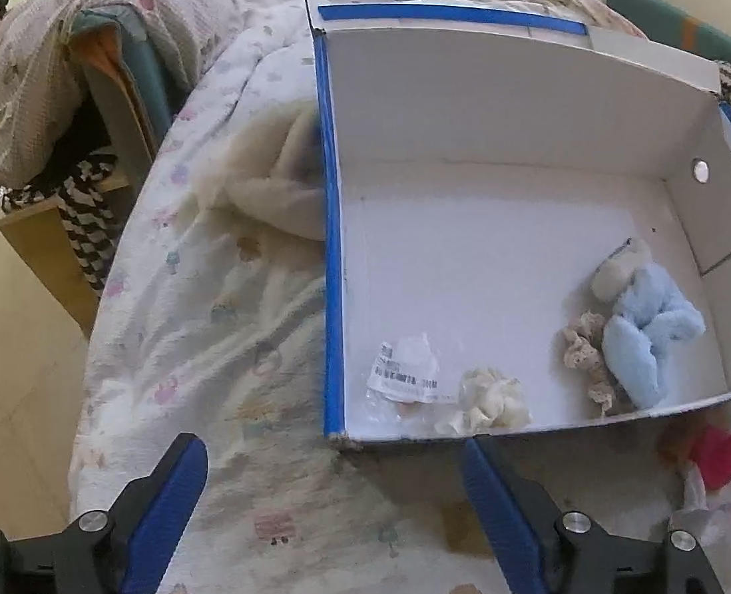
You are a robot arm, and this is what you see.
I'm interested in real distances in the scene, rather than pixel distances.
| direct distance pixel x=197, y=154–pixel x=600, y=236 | 37.7 cm |
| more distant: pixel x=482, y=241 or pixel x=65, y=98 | Pixel x=65, y=98 |
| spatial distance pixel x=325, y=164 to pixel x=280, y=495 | 16.9 cm |
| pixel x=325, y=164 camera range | 16.6 cm |
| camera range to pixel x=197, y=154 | 37.3 cm |
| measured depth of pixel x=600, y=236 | 29.0 cm |
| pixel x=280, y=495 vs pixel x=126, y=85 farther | Pixel x=126, y=85 |
